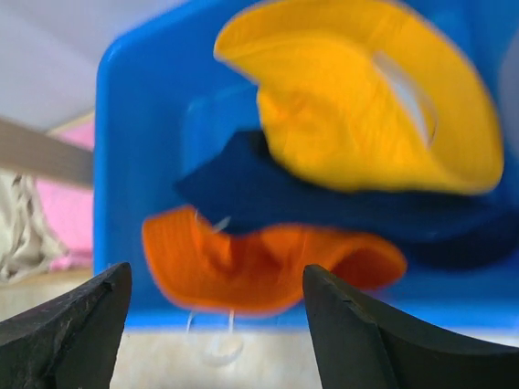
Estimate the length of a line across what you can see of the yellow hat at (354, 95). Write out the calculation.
True span: about 20.6 cm
Endpoints: (257, 93), (489, 98)
Apparent span = sqrt((489 - 257)^2 + (98 - 93)^2) = 232 px
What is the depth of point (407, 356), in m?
0.07
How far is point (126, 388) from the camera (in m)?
0.48
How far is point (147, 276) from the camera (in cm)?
38.7
